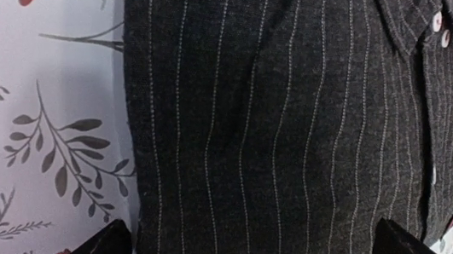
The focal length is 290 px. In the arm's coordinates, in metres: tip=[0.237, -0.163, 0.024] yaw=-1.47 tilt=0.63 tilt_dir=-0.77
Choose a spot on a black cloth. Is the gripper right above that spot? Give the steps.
Black cloth: at (300, 102)
Where the gripper would land: (250, 238)
Error right in the image ≈ 0.016 m
Error up in the image ≈ 0.049 m
Image right, in the arm's axes = (cos(yaw), sin(yaw)) = (cos(-1.47), sin(-1.47)) = (0.101, -0.995)
Image up, in the arm's axes = (-sin(yaw), cos(yaw)) = (0.995, 0.101)
Move = error right × image right + error up × image up = 0.016 × (0.101, -0.995) + 0.049 × (0.995, 0.101) = (0.050, -0.011) m
New position = tip + move = (0.237, -0.163) + (0.050, -0.011) = (0.287, -0.174) m
Distance to move = √(0.050² + (-0.011)²) = 0.051 m
Lined up (within 0.02 m)? 0.051 ≥ 0.02, so no
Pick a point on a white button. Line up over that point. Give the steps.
White button: at (446, 36)
Where the gripper would land: (250, 238)
Error right in the image ≈ 0.126 m
Error up in the image ≈ 0.083 m
Image right, in the arm's axes = (cos(yaw), sin(yaw)) = (cos(-1.47), sin(-1.47)) = (0.101, -0.995)
Image up, in the arm's axes = (-sin(yaw), cos(yaw)) = (0.995, 0.101)
Move = error right × image right + error up × image up = 0.126 × (0.101, -0.995) + 0.083 × (0.995, 0.101) = (0.095, -0.117) m
New position = tip + move = (0.237, -0.163) + (0.095, -0.117) = (0.332, -0.280) m
Distance to move = √(0.095² + (-0.117)²) = 0.151 m
Lined up to begin with (within 0.02 m)? 0.151 ≥ 0.02, so no
